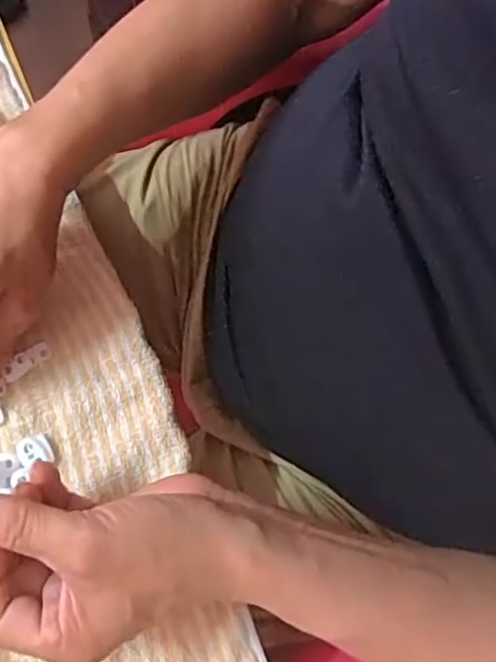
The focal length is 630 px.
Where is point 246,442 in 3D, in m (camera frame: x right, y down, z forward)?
(-0.004, 0.077, 0.438)

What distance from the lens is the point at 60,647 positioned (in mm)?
269

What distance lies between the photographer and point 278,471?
0.434m

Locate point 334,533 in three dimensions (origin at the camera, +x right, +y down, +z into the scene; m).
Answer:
(0.040, 0.098, 0.314)

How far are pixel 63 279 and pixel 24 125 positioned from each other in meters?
0.102

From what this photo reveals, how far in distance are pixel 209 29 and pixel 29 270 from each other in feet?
0.596

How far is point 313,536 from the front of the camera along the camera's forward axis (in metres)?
0.305

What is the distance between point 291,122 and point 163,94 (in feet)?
0.257

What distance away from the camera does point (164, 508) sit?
0.904 feet

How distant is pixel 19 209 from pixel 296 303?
16.6 cm

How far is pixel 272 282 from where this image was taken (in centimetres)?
39.1

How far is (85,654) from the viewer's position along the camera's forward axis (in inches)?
10.69

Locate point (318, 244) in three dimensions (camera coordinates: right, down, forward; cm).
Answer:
(3.7, -4.9, 36.0)

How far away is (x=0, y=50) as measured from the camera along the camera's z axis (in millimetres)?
447

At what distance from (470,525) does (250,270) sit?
18.9 centimetres

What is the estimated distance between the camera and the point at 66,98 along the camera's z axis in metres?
0.332

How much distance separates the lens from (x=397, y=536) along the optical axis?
351mm
